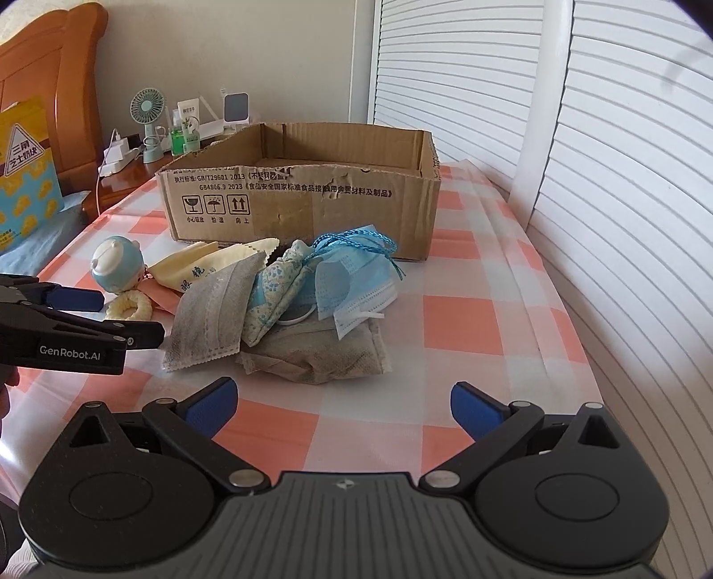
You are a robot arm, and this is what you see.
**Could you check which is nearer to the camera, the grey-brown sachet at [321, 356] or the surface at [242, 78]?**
the grey-brown sachet at [321, 356]

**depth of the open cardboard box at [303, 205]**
approximately 26.0 centimetres

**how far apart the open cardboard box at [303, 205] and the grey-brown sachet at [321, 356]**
approximately 13.5 centimetres

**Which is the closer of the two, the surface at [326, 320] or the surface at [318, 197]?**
the surface at [326, 320]

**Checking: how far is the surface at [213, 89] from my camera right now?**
approximately 82.6 centimetres

